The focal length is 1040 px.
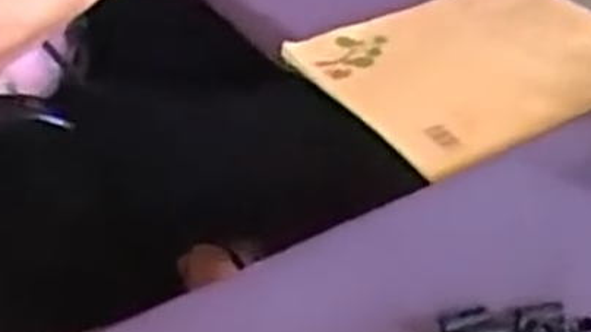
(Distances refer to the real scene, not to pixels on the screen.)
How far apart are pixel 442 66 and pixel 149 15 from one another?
0.700 ft

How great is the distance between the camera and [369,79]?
1.843 feet

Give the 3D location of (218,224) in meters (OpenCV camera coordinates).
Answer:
(-0.048, 0.037, 0.664)

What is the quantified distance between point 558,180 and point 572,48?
132 mm

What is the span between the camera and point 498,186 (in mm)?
464

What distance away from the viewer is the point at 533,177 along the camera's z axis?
0.46 meters

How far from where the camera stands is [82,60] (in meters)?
0.67

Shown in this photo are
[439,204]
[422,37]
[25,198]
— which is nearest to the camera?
[439,204]

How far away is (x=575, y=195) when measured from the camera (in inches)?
18.14

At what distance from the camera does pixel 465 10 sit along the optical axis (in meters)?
0.61

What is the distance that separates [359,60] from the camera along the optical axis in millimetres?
572

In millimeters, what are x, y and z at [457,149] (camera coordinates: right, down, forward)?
(79, -8, 506)

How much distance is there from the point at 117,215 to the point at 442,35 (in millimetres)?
237

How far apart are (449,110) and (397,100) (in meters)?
0.03

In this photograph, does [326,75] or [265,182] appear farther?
[265,182]

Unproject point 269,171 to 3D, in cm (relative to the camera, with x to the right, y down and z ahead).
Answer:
(-1.6, 0.4, 63.8)

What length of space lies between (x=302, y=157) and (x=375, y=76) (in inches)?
3.59

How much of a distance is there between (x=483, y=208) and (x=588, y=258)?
0.05 metres

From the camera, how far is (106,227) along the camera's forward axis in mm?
676

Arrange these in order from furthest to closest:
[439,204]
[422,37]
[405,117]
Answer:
[422,37] → [405,117] → [439,204]

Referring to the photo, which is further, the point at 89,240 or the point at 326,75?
the point at 89,240

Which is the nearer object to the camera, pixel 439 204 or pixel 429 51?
pixel 439 204

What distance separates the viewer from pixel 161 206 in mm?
661
